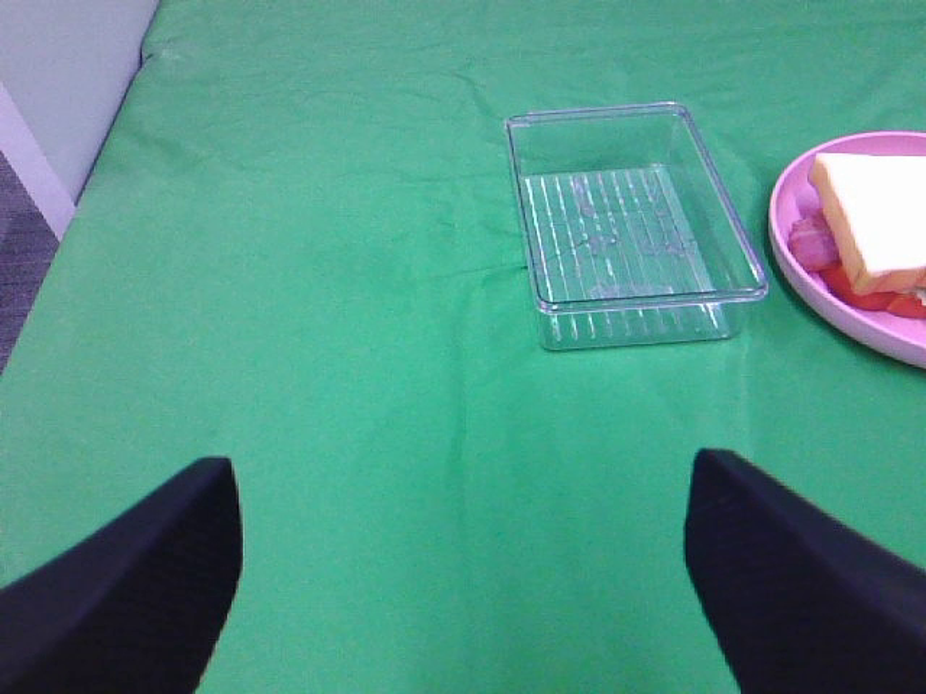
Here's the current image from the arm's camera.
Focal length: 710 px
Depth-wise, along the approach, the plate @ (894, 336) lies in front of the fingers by 0.275 m.
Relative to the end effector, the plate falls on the right.
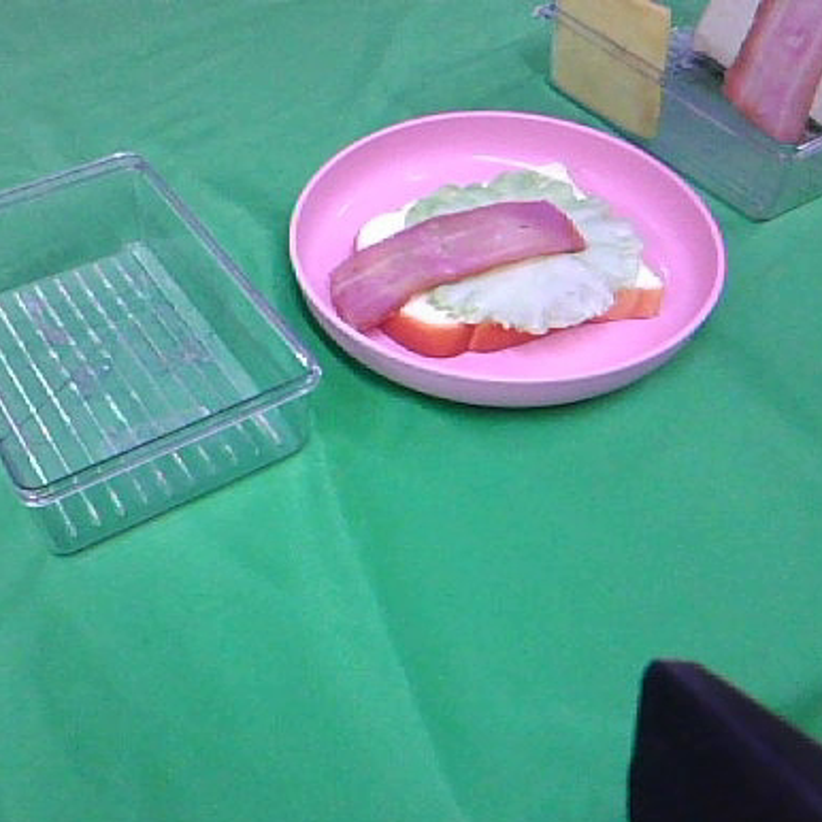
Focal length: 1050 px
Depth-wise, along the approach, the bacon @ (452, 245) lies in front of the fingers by 0.410 m.
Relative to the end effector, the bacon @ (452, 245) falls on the right.
